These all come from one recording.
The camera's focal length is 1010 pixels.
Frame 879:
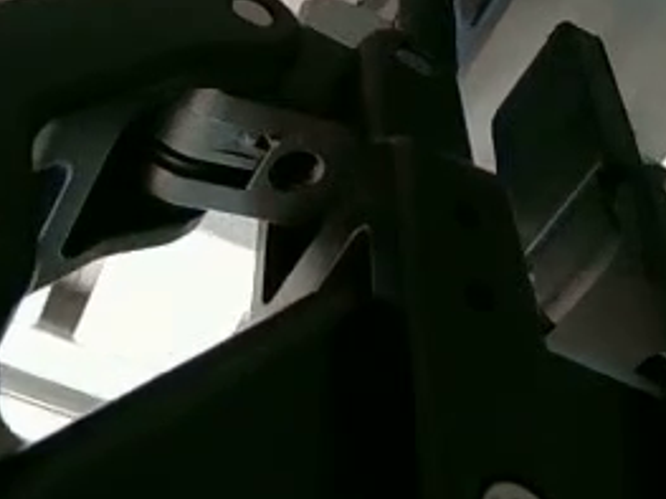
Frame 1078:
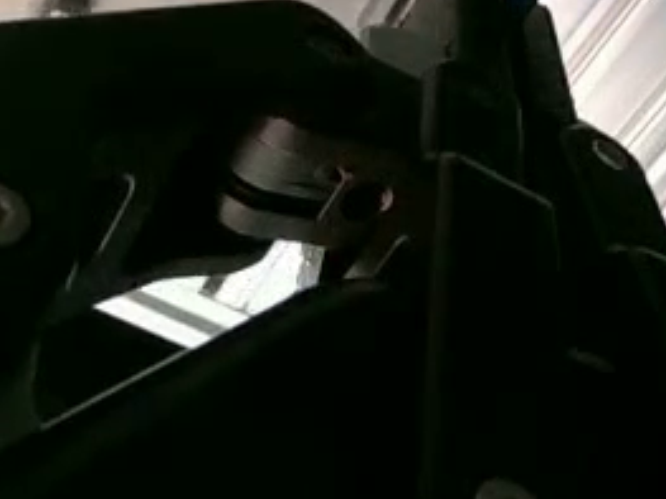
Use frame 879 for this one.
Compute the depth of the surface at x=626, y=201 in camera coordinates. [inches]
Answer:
4.7 inches
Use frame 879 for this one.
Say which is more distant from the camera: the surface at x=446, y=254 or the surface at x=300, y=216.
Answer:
the surface at x=300, y=216
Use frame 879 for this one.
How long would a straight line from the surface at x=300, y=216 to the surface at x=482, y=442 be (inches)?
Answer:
2.0 inches
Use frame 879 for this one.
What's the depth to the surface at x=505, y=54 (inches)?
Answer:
6.8 inches
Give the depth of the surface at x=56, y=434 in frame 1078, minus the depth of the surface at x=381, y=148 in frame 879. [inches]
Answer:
-1.0 inches
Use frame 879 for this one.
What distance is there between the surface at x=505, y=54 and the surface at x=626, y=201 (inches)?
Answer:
2.4 inches
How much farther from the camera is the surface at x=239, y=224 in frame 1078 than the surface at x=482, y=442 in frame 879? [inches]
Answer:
1.6 inches
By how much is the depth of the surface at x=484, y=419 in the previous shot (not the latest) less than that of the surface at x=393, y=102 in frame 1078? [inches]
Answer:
1.8 inches
